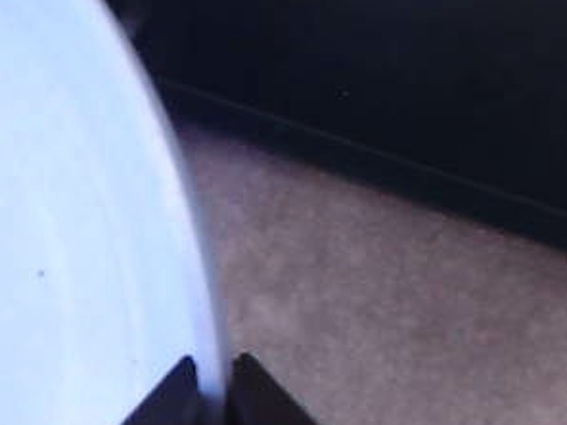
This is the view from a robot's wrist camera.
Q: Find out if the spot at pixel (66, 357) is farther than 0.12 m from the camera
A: Yes.
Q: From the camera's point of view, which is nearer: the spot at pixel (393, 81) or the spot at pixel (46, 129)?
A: The spot at pixel (46, 129).
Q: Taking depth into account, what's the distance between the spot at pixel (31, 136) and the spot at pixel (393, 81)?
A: About 0.140 m.
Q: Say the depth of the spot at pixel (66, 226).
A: About 0.154 m.
